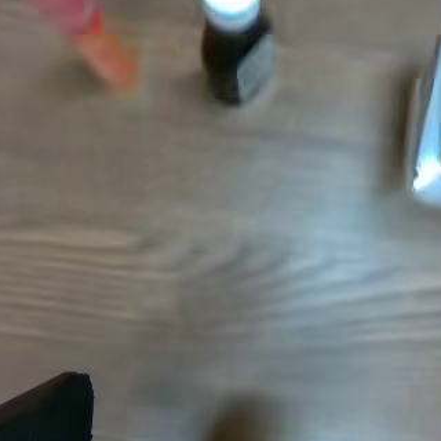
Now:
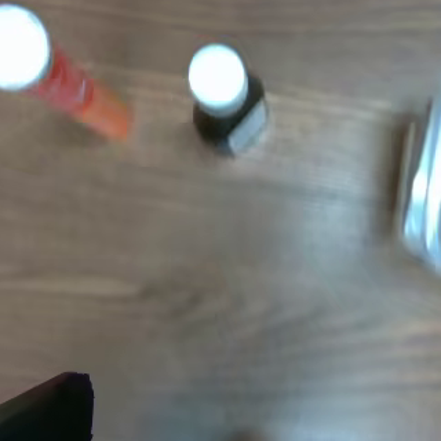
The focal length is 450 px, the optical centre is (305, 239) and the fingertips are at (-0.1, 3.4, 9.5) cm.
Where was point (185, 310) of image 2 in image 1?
[185, 263]
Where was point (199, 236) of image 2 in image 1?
[202, 185]
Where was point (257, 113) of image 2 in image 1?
[264, 51]
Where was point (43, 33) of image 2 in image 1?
out of view
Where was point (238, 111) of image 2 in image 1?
[249, 32]
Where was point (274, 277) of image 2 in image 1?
[280, 228]
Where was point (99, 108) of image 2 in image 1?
[105, 48]
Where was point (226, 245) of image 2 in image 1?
[230, 195]
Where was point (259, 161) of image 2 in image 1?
[265, 112]
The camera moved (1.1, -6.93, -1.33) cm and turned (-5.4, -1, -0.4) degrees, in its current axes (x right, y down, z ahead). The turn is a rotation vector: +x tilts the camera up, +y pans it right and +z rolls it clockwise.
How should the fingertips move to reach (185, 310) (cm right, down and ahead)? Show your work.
Same point in image 1: (185, 263)
Lens distortion: small
Without the rotation = (185, 263) rotated by (5.4, 1, 0.4) degrees = (193, 220)
Disparity in y = 220 - 310 = -90 px
Pixels from centre = 220 - 239 = -19 px
Depth = (focal length × move down - pixels from centre × move ahead) / disparity = (450 × (-6.93) - (-19) × (-1.33)) / (-90) = (-3118.5 - 25.27) / (-90) = -3143.77 / (-90) = 34.9 cm
Right of the camera = (x - centre x) × depth / focal length = (185 - 305) × 34.9 / 450 = -9.3 cm
Down from the camera = (y - centre y) × depth / focal length = (310 - 239) × 34.9 / 450 = 5.5 cm
From the fingertips = (right, down, depth) - fingertips = (-9.3, 5.5, 34.9) - (-0.1, 3.4, 9.5) = (-9.2, 2.1, 25.4) cm
If I closed now, would that point be between the fingertips? no
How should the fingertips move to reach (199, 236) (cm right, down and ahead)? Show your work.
Same point in image 1: (202, 185)
Lens distortion: small
Without the rotation = (202, 185) rotated by (5.4, 1, 0.4) degrees = (209, 141)
Disparity in y = 141 - 236 = -95 px
Pixels from centre = 141 - 239 = -98 px
Depth = (focal length × move down - pixels from centre × move ahead) / disparity = (450 × (-6.93) - (-98) × (-1.33)) / (-95) = (-3118.5 - 130.34) / (-95) = -3248.84 / (-95) = 34.2 cm
Right of the camera = (x - centre x) × depth / focal length = (199 - 305) × 34.2 / 450 = -8.1 cm
Down from the camera = (y - centre y) × depth / focal length = (236 - 239) × 34.2 / 450 = -0.2 cm
From the fingertips = (right, down, depth) - fingertips = (-8.1, -0.2, 34.2) - (-0.1, 3.4, 9.5) = (-8.0, -3.6, 24.7) cm
If I closed now, would that point be between the fingertips? no
